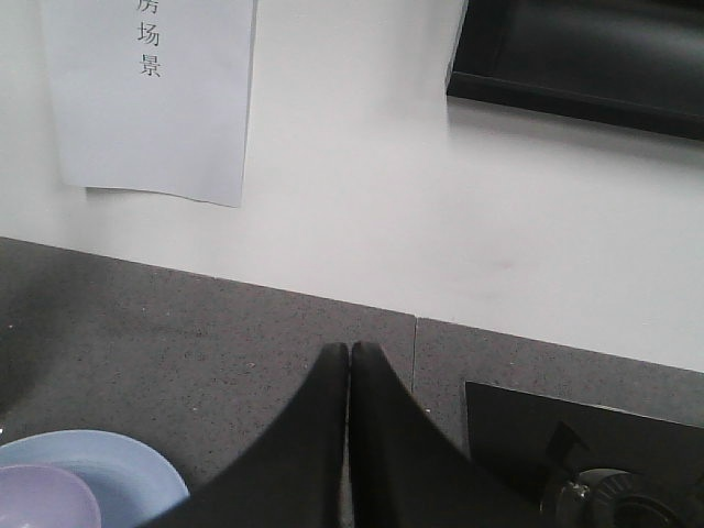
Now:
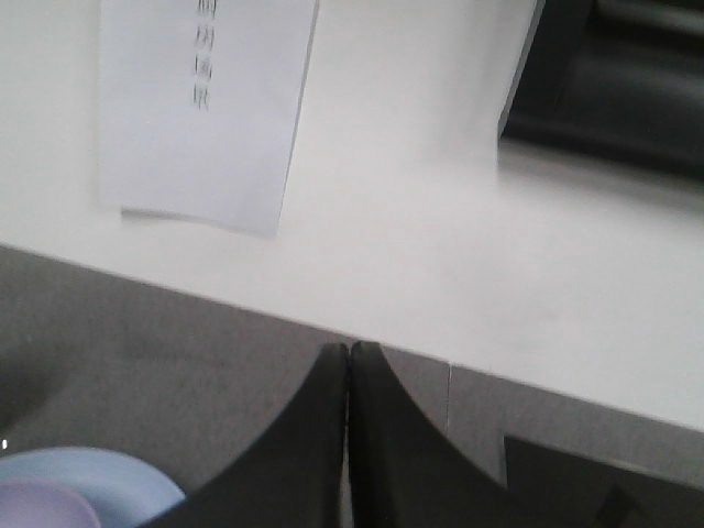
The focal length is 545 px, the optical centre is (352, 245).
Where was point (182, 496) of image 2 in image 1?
[170, 467]
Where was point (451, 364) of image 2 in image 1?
[417, 318]
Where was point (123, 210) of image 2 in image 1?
[87, 188]
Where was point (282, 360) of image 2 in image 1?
[257, 327]
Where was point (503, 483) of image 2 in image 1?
[464, 426]
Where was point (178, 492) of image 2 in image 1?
[169, 466]
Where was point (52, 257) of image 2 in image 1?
[22, 240]
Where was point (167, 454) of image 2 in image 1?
[154, 427]
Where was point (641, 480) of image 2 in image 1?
[590, 413]
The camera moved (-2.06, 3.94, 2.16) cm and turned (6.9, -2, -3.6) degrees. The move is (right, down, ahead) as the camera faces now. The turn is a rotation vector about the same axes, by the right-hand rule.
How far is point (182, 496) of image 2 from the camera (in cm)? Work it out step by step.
In image 1: (170, 467)
Lens distortion: small
Without the rotation = (170, 467) rotated by (-6.9, 2, 3.6) degrees = (165, 532)
Disparity in y = 532 - 496 = 36 px
Pixels from centre = 532 - 245 = 287 px
Depth = (focal length × move down - pixels from centre × move ahead) / disparity = (545 × 3.94 - 287 × 2.16) / 36 = (2147.3 - 619.92) / 36 = 1527.38 / 36 = 42.4 cm
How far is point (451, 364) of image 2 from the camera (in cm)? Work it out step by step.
In image 1: (417, 318)
Lens distortion: small
Without the rotation = (417, 318) rotated by (-6.9, 2, 3.6) degrees = (431, 391)
Disparity in y = 391 - 364 = 27 px
Pixels from centre = 391 - 245 = 146 px
Depth = (focal length × move down - pixels from centre × move ahead) / disparity = (545 × 3.94 - 146 × 2.16) / 27 = (2147.3 - 315.36) / 27 = 1831.94 / 27 = 67.8 cm
